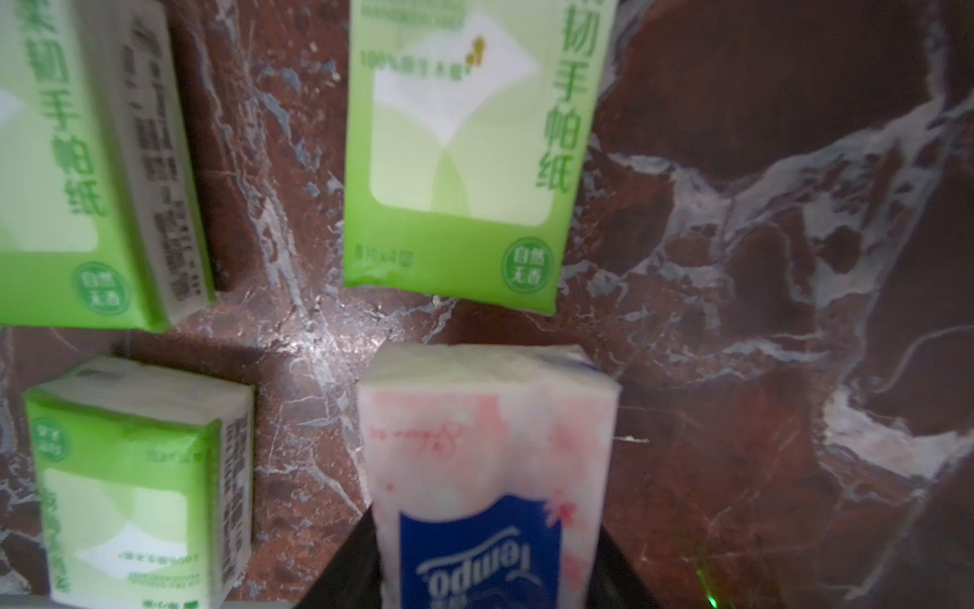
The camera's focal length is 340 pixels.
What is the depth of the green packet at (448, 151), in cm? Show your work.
Actual span ≈ 5.1 cm
Opposite edges: (347, 149), (584, 156)
Span in pixels = sqrt((584 - 347)^2 + (156 - 149)^2) = 237 px
Depth = focal length * actual span / span in pixels = 340 * 5.1 / 237 = 7.3 cm
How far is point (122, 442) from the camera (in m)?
0.10
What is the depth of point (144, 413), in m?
0.10
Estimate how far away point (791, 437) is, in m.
0.13
